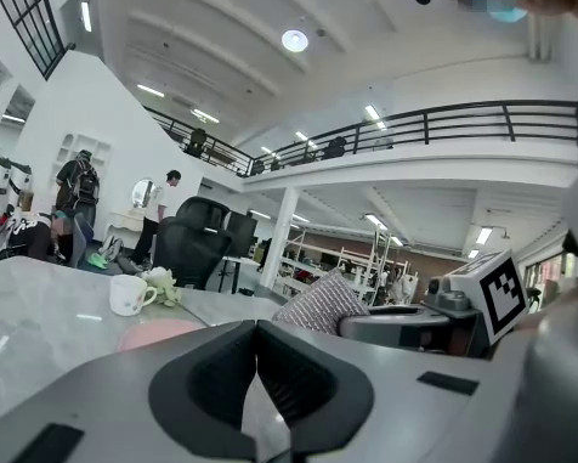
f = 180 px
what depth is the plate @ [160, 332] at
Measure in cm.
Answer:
Around 35.0 cm.
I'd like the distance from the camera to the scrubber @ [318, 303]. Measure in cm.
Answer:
I'd say 17.8 cm.
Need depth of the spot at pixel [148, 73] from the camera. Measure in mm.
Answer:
It's roughly 3175 mm from the lens.
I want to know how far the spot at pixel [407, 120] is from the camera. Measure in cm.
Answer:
That's 284.5 cm.
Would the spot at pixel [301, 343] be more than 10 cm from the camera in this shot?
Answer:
No.
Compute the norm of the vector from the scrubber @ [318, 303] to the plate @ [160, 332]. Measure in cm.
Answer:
Roughly 42.2 cm in a straight line.
